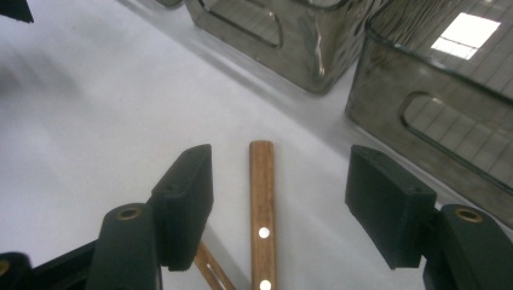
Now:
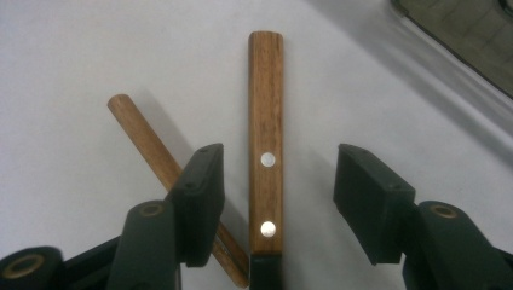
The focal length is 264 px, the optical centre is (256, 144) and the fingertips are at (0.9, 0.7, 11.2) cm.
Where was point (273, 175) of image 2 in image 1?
[268, 244]
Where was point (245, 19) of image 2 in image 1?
[246, 131]
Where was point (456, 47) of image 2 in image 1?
[395, 145]
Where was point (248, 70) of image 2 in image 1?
[249, 168]
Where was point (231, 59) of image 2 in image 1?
[237, 160]
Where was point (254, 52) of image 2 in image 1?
[253, 156]
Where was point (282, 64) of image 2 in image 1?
[273, 163]
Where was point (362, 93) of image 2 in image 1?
[332, 179]
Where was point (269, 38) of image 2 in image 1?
[263, 145]
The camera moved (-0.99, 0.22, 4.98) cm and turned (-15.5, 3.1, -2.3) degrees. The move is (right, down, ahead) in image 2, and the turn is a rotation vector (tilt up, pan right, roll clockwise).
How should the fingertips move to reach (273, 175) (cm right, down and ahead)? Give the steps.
In image 1: (268, 244)
Lens distortion: small
With the camera's turn undone = (268, 244) rotated by (15.5, -3.1, 2.3) degrees = (251, 168)
Shift in x = 251 - 273 = -22 px
Pixels from centre = 251 - 256 = -5 px
Depth = (focal length * move right - pixels from centre * move ahead) / shift = (264 * (-0.99) - (-5) * 4.98) / (-22) = (-261.36 - (-24.9)) / (-22) = -236.46 / (-22) = 10.7 cm
Right of the camera = (x - centre x) * depth / focal length = (273 - 256) * 10.7 / 264 = 0.7 cm
Down from the camera = (y - centre y) * depth / focal length = (175 - 144) * 10.7 / 264 = 1.3 cm
Offset = (right, down, depth) - fingertips = (0.7, 1.3, 10.7) - (0.9, 0.7, 11.2) = (-0.2, 0.6, -0.5) cm
If I closed now, would that point be between the fingertips? yes
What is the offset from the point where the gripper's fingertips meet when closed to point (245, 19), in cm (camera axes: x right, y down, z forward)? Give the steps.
In image 1: (246, 131)
Lens distortion: small
With the camera's turn undone = (246, 131) rotated by (15.5, -3.1, 2.3) degrees = (233, 56)
Shift in y = 56 - 19 = 37 px
Pixels from centre = 56 - 144 = -88 px
Depth = (focal length * move down - pixels from centre * move ahead) / shift = (264 * 0.22 - (-88) * 4.98) / 37 = (58.08 - (-438.24)) / 37 = 496.32 / 37 = 13.4 cm
Right of the camera = (x - centre x) * depth / focal length = (245 - 256) * 13.4 / 264 = -0.6 cm
Down from the camera = (y - centre y) * depth / focal length = (19 - 144) * 13.4 / 264 = -6.3 cm
Offset = (right, down, depth) - fingertips = (-0.6, -6.3, 13.4) - (0.9, 0.7, 11.2) = (-1.5, -7.0, 2.2) cm
If I closed now, would that point be between the fingertips? no
